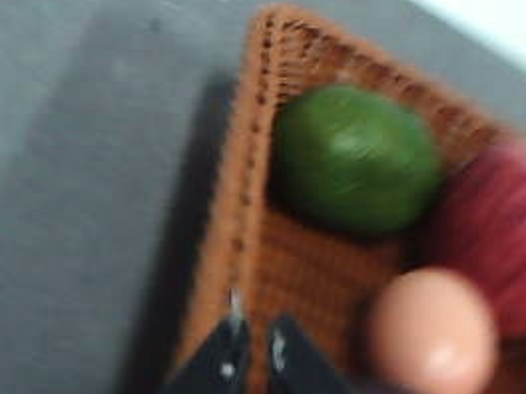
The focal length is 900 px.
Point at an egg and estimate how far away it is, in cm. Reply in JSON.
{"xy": [431, 329], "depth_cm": 30.1}
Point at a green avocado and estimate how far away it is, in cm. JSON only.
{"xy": [355, 158], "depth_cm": 34.9}
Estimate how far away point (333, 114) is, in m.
0.353
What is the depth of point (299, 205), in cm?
35.9
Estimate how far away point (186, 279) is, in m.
0.325
